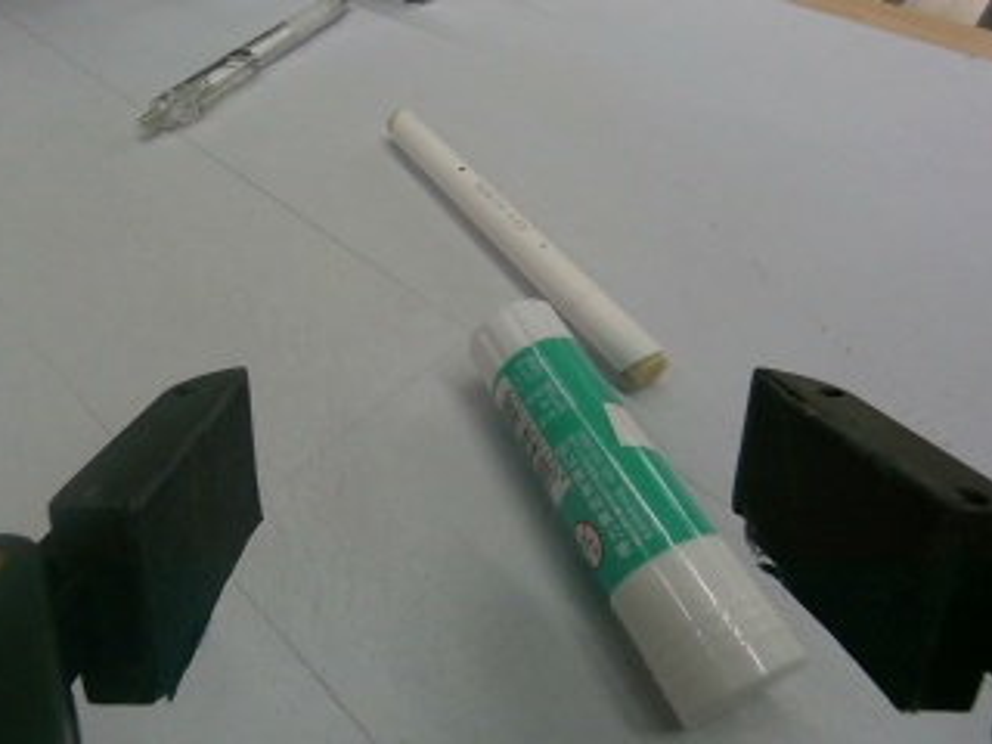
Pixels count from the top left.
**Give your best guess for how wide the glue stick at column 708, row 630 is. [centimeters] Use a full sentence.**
For the glue stick at column 708, row 630, the width is 2.4 cm.

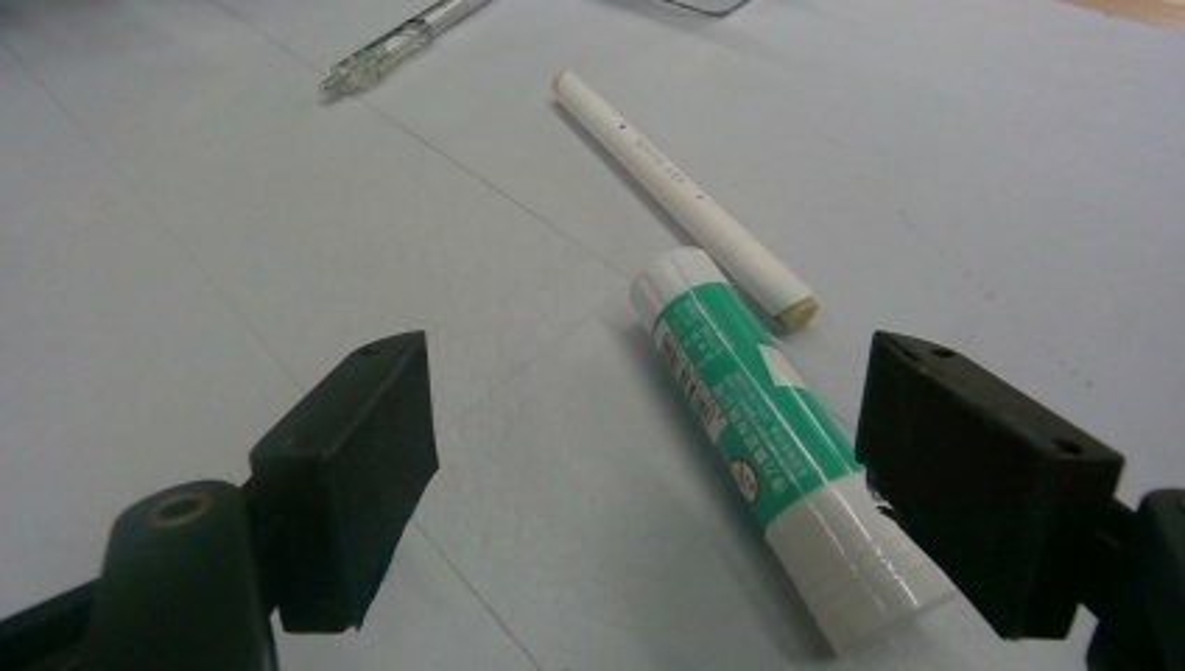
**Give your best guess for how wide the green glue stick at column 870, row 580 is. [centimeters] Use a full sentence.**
For the green glue stick at column 870, row 580, the width is 2.4 cm.

